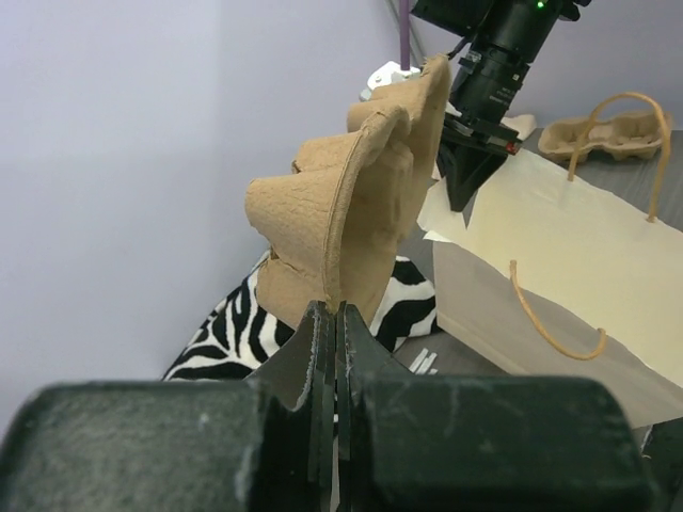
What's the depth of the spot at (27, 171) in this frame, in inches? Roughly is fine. approximately 24 inches
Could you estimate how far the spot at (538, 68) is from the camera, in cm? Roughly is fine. approximately 89 centimetres
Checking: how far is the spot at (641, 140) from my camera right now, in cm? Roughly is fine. approximately 78 centimetres
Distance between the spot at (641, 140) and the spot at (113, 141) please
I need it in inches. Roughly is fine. approximately 37 inches
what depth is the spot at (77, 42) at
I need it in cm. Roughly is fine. approximately 61 centimetres
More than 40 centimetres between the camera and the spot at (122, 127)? yep
